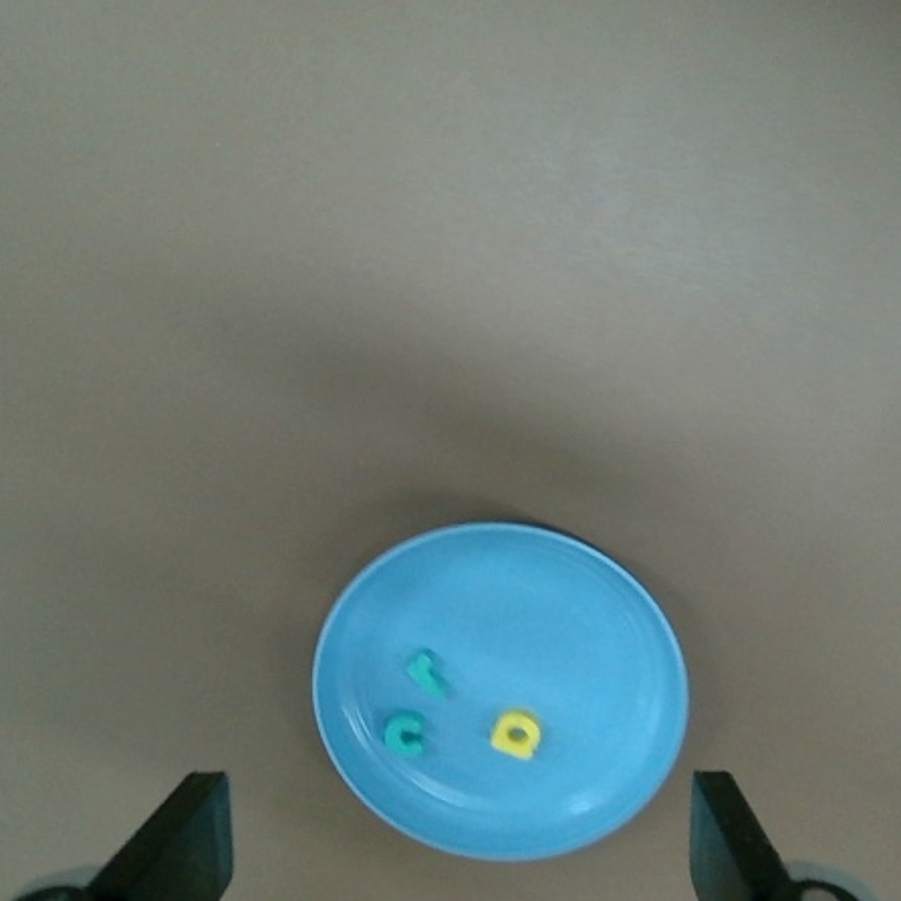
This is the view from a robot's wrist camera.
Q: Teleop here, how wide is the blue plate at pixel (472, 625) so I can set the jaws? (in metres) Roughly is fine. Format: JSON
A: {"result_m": 0.20}
